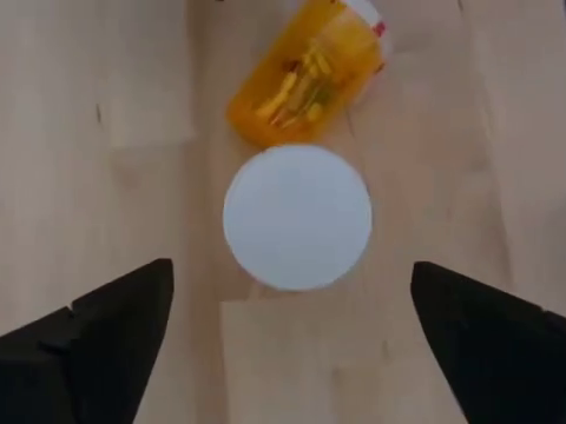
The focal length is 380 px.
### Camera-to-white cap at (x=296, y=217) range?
11.5 centimetres

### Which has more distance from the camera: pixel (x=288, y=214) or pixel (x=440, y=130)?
pixel (x=440, y=130)

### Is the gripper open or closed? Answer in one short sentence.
The gripper is open.

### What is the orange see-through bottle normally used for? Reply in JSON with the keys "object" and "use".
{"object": "orange see-through bottle", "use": "holding pills or capsules"}

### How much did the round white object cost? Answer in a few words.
Can't tell from the photo.

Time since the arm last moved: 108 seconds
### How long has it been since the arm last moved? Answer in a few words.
108 seconds

